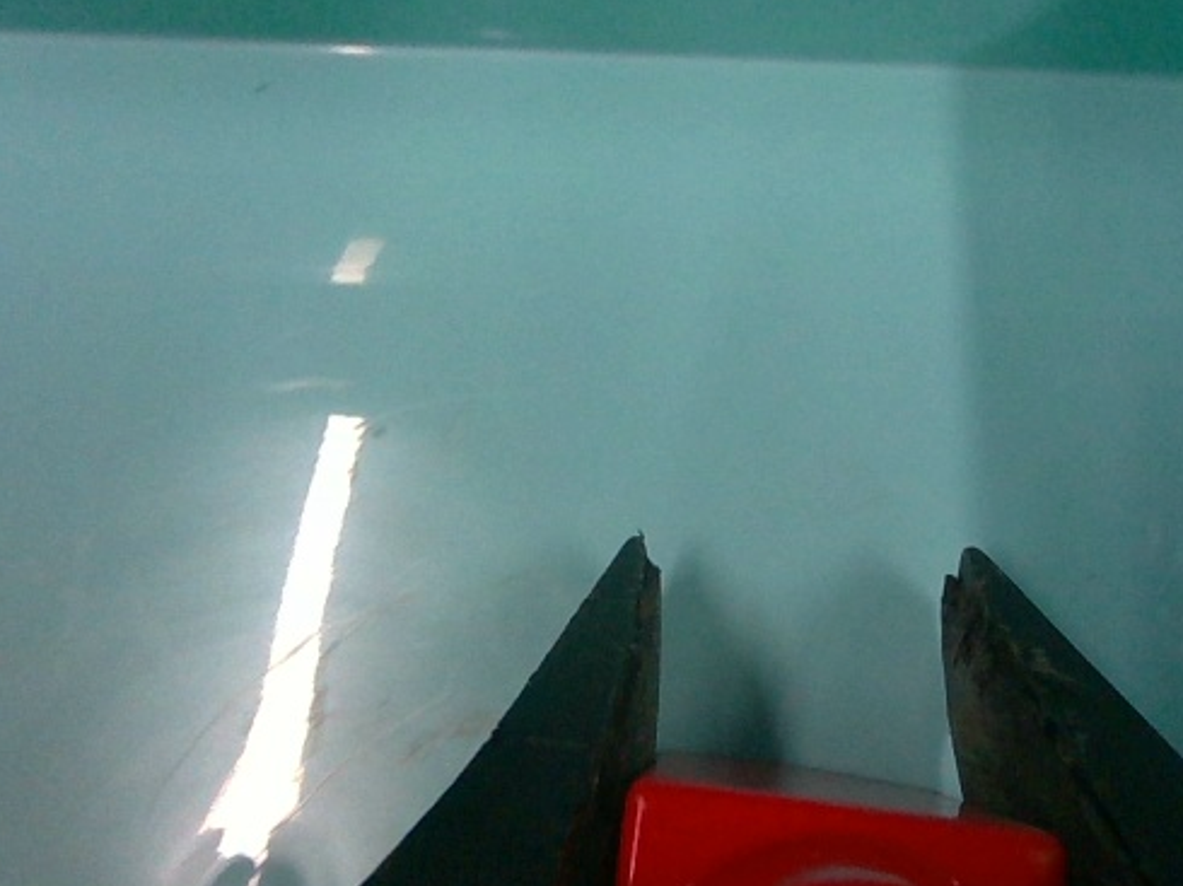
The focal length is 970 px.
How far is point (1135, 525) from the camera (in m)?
0.114
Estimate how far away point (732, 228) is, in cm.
12.8
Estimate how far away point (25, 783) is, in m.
0.106
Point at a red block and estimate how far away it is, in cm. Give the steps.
Pixel: (838, 853)
Opposite edges: (624, 834), (1046, 834)
Span in the image = 1046 - 624 = 422 px
True span ≈ 3.1 cm
Depth = focal length × true span / span in the image = 970 × 3.1 / 422 = 7.1 cm
